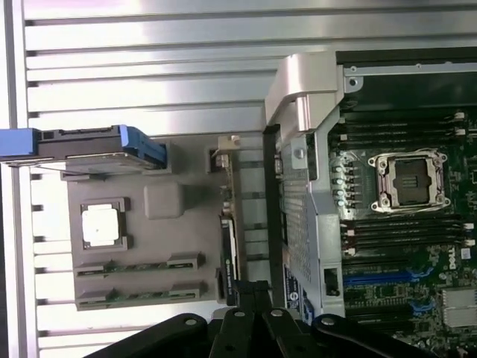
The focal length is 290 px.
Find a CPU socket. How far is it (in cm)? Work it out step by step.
Position in the image: (410, 177)
Opposite edges: (378, 184), (443, 179)
Apparent span = sqrt((443 - 378)**2 + (184 - 179)**2) = 65 px
Real span ~ 8.3 cm
Depth = focal length * real span / apparent span = 290 * 8.3 / 65 = 37.0 cm
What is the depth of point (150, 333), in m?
0.091
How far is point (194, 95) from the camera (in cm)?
38.3
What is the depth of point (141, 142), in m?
0.244
